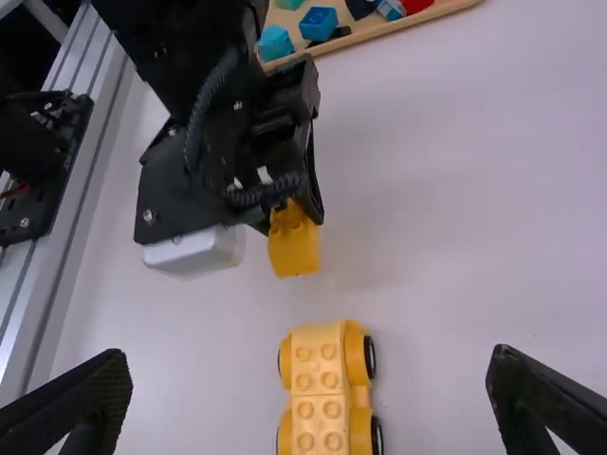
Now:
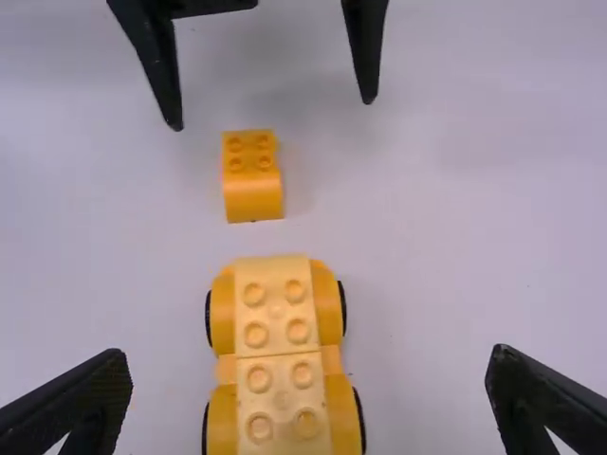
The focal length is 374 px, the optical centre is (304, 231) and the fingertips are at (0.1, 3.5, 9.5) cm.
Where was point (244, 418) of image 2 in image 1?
[296, 435]
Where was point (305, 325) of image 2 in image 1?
[333, 376]
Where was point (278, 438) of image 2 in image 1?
[315, 449]
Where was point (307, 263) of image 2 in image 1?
[338, 331]
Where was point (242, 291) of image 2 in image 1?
[295, 352]
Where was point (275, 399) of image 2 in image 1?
[314, 424]
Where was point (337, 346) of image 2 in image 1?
[364, 386]
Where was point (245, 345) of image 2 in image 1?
[296, 388]
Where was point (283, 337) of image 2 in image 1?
[319, 384]
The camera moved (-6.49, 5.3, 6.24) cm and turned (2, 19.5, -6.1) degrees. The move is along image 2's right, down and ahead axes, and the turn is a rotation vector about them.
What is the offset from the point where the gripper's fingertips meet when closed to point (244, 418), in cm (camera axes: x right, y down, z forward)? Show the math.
Match in image 1: (296, 435)
Lens distortion: small
With the camera's turn undone = (296, 435) rotated by (-2, -19.5, 6.1) degrees = (135, 460)
Parallax in x = 135 - 244 = -109 px
Pixels from centre = 135 - 304 = -169 px
Depth = (focal length * move right - pixels from centre * move ahead) / parallax = (374 * (-6.49) - (-169) * 6.24) / (-109) = (-2427.26 - (-1054.56)) / (-109) = -1372.7 / (-109) = 12.6 cm
Right of the camera = (x - centre x) * depth / focal length = (244 - 304) * 12.6 / 374 = -2.0 cm
Down from the camera = (y - centre y) * depth / focal length = (418 - 231) * 12.6 / 374 = 6.3 cm
From the fingertips = (right, down, depth) - fingertips = (-2.0, 6.3, 12.6) - (0.1, 3.5, 9.5) = (-2.1, 2.8, 3.1) cm
If I closed now, would that point be between the fingertips? no
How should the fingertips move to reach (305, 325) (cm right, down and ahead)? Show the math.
Match in image 1: (333, 376)
Lens distortion: small
With the camera's turn undone = (333, 376) rotated by (-2, -19.5, 6.1) degrees = (185, 393)
Parallax in x = 185 - 305 = -120 px
Pixels from centre = 185 - 304 = -119 px
Depth = (focal length * move right - pixels from centre * move ahead) / parallax = (374 * (-6.49) - (-119) * 6.24) / (-120) = (-2427.26 - (-742.56)) / (-120) = -1684.7 / (-120) = 14.0 cm
Right of the camera = (x - centre x) * depth / focal length = (305 - 304) * 14.0 / 374 = 0.0 cm
Down from the camera = (y - centre y) * depth / focal length = (325 - 231) * 14.0 / 374 = 3.5 cm
From the fingertips = (right, down, depth) - fingertips = (0.0, 3.5, 14.0) - (0.1, 3.5, 9.5) = (-0.1, 0.0, 4.5) cm
If I closed now, would that point be between the fingertips? no
